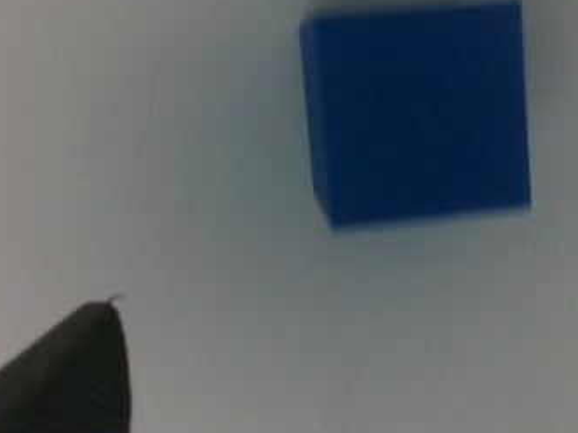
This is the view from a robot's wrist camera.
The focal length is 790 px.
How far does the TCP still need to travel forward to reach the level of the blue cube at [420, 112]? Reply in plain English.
Measured along the approach axis, the fingertips are short of the blue cube at [420, 112] by 76 mm.

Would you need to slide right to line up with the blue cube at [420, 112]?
Yes

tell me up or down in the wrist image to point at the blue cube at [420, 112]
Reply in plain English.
The gripper, to aim squarely at the blue cube at [420, 112], must move in the image up.

